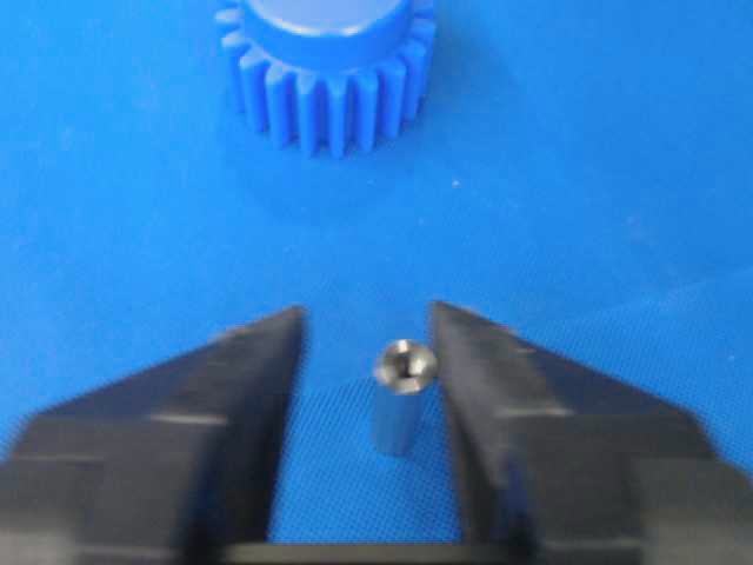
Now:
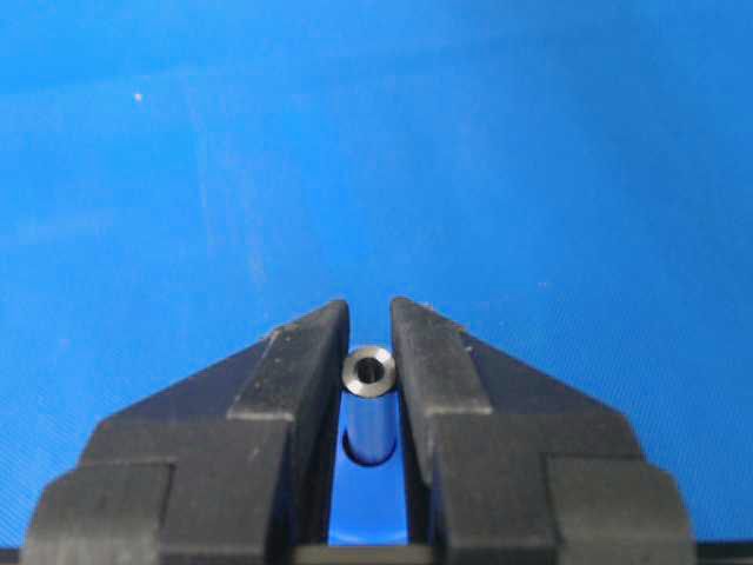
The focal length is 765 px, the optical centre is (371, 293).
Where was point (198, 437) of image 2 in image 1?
on the gripper
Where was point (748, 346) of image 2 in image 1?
out of view
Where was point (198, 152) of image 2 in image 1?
out of view
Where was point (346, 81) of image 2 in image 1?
out of view
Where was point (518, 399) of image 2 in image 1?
on the gripper
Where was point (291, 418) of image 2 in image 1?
on the gripper
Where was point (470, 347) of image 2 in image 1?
on the gripper
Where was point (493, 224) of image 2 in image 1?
out of view
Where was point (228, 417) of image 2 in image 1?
on the gripper
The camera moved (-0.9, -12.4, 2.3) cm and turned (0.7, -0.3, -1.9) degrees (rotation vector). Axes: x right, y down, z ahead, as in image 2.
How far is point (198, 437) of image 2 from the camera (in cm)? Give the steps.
In image 1: it moves with the camera, so can't triangulate
Depth by eye ~ 8.9 cm
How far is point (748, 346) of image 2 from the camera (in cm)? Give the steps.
In image 1: out of view, so can't triangulate
Depth by eye ~ 25.9 cm
